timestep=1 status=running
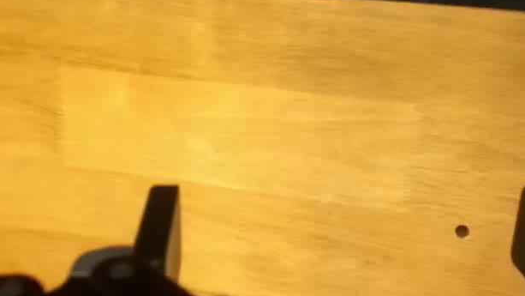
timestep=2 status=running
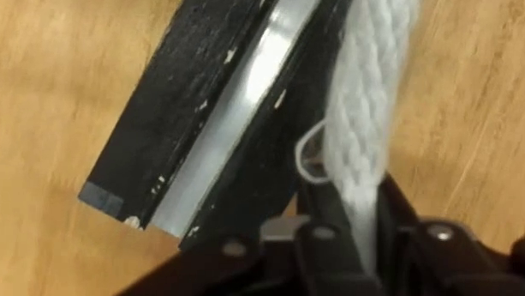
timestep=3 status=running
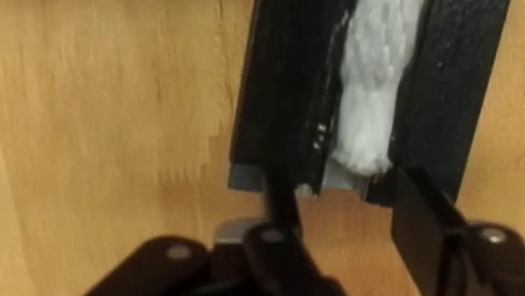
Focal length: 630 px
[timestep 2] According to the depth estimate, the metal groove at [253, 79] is two hundred nineteen millimetres from the camera.
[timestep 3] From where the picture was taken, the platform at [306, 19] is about one hundred seventy-one millimetres away.
